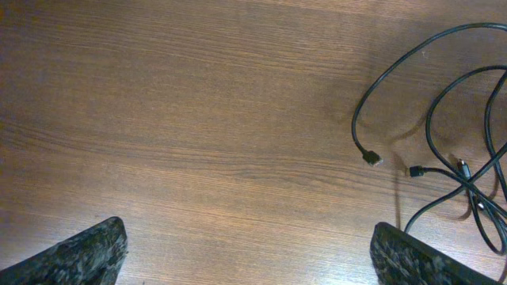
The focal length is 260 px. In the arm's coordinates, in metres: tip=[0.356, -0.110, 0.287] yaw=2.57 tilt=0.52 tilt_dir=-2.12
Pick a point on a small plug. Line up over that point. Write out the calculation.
Small plug: at (372, 157)
Spot straight below the gripper: (255, 178)
Error right in the image ≈ 0.174 m
Error up in the image ≈ 0.032 m
Image right, in the arm's axes = (cos(yaw), sin(yaw)) = (cos(2.57), sin(2.57)) = (-0.841, 0.541)
Image up, in the arm's axes = (-sin(yaw), cos(yaw)) = (-0.541, -0.841)
Move = error right · image right + error up · image up = 0.174 · (-0.841, 0.541) + 0.032 · (-0.541, -0.841) = (-0.164, 0.067) m
Target = tip + move = (0.356, -0.110) + (-0.164, 0.067) = (0.192, -0.043) m
Distance to move = √((-0.164)² + 0.067²) = 0.177 m
Already lined up (within 0.02 m)? 0.177 ≥ 0.02, so no
